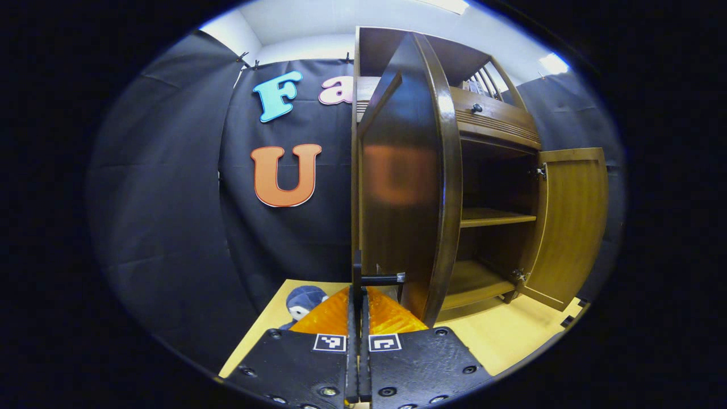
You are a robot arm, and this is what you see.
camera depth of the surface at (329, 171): 709 mm.
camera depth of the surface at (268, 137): 666 mm.
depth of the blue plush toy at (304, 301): 291 mm.
